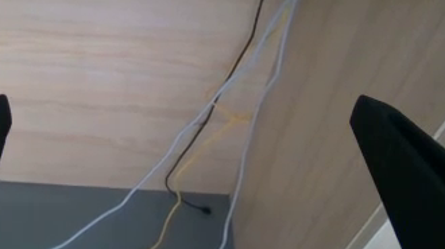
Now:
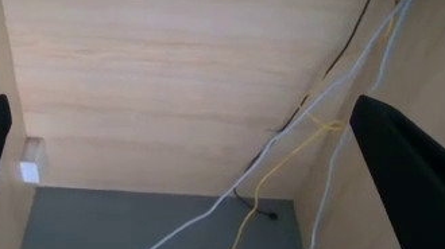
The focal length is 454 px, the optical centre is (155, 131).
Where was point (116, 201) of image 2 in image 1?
[50, 193]
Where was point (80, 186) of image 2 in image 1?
[15, 178]
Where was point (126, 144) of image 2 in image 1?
[52, 136]
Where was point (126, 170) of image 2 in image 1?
[57, 162]
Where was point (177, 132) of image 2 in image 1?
[101, 124]
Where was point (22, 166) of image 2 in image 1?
out of view
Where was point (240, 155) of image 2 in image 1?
[168, 149]
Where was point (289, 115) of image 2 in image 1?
[208, 108]
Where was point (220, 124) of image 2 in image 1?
[142, 117]
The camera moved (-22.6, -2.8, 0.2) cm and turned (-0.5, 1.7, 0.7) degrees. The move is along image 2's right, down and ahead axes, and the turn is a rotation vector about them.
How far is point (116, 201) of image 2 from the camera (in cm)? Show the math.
Match in image 1: (50, 193)
Lens distortion: small
Without the rotation = (50, 193) rotated by (0.5, -1.7, -0.7) degrees = (37, 191)
Disparity in x = 37 − 116 = -79 px
Pixels from centre = 37 − 155 = -118 px
Depth = (focal length × move right − pixels from centre × move ahead) / disparity = (454 × (-22.6) − (-118) × 0.2) / (-79) = (-10260.4 − (-23.6)) / (-79) = -10236.8 / (-79) = 129.6 cm
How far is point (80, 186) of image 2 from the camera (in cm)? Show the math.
Match in image 1: (15, 178)
Lens distortion: small
Without the rotation = (15, 178) rotated by (0.5, -1.7, -0.7) degrees = (1, 176)
Disparity in x = 1 − 80 = -79 px
Pixels from centre = 1 − 155 = -154 px
Depth = (focal length × move right − pixels from centre × move ahead) / disparity = (454 × (-22.6) − (-154) × 0.2) / (-79) = (-10260.4 − (-30.8)) / (-79) = -10229.6 / (-79) = 129.5 cm
